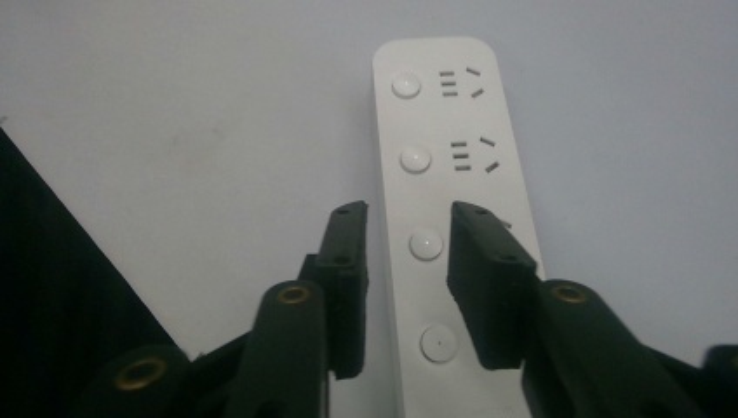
Where along the depth axis is the strip at (434,195), counting from the camera?
a. 17.5 centimetres
b. 24.5 centimetres
c. 48.4 centimetres
d. 34.5 centimetres
a

How far is pixel (580,350) from me, looking through this camera?
a. 10.0 centimetres
b. 5.6 centimetres
c. 32.0 centimetres
d. 17.9 centimetres
b

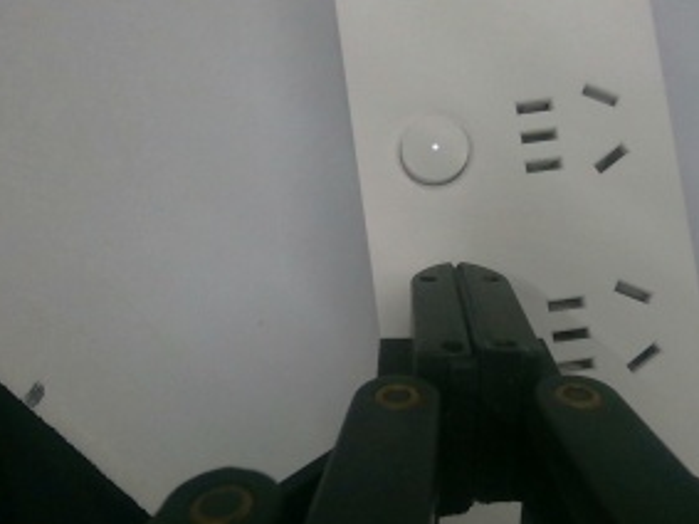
Where along the depth axis is pixel (487,105), counting from the camera?
a. 38.9 centimetres
b. 11.0 centimetres
c. 20.7 centimetres
b

How far is the power strip at (492,211) from me, looking through this camera?
a. 5.8 centimetres
b. 19.9 centimetres
c. 10.8 centimetres
c

